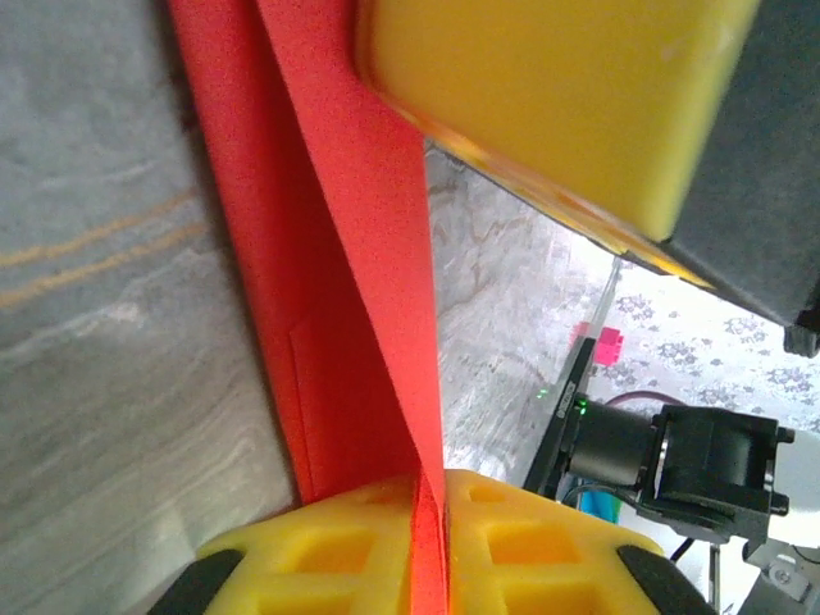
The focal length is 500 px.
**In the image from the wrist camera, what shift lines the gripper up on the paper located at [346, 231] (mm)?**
10 mm to the left / 52 mm up

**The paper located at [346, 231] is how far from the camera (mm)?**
66 mm

